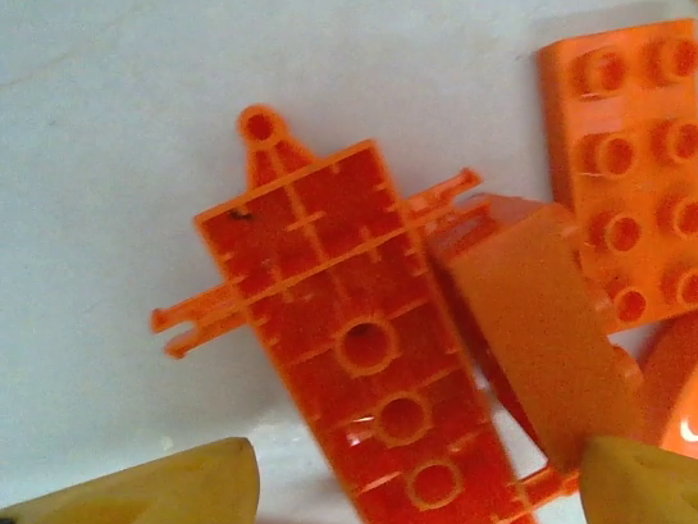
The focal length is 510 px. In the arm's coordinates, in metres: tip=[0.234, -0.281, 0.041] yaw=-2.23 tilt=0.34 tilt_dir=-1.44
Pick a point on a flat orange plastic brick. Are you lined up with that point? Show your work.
Flat orange plastic brick: pixel (372, 355)
Going straight down, the gripper lands at: (416, 457)
Gap right in the picture ≈ -0.007 m
Gap up in the picture ≈ 0.021 m
Picture right, in the arm's axes = (cos(yaw), sin(yaw)) = (cos(-2.23), sin(-2.23)) = (-0.612, -0.790)
Picture up, in the arm's axes = (-sin(yaw), cos(yaw)) = (0.790, -0.612)
Move = gap right * picture right + gap up * picture up = -0.007 * (-0.612, -0.790) + 0.021 * (0.790, -0.612) = (0.021, -0.007) m
Target = tip + move = (0.234, -0.281) + (0.021, -0.007) = (0.255, -0.288) m
Distance to move = sqrt(0.021^2 + (-0.007)^2) = 0.022 m
Lined up (within 0.02 m)? 0.022 >= 0.02, so no
